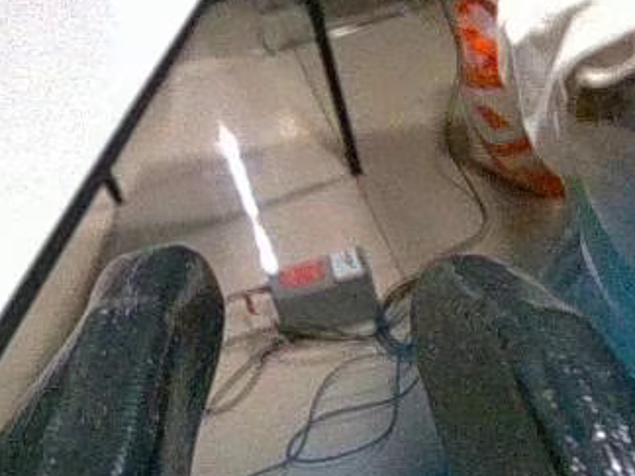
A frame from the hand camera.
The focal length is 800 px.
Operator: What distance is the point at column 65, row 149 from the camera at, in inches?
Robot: 19.1 in
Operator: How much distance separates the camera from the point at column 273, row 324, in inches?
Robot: 42.3 in
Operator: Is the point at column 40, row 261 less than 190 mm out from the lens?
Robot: nope
